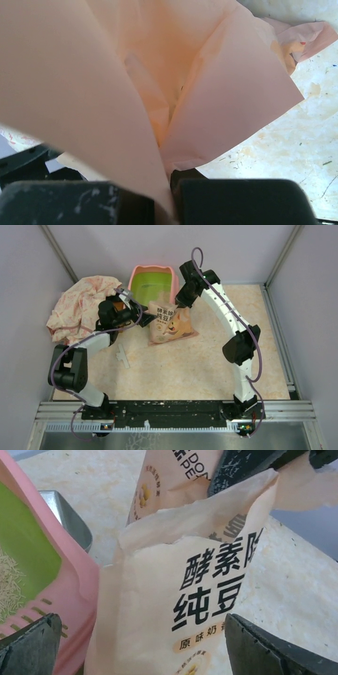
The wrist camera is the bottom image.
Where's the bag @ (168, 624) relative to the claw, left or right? Right.
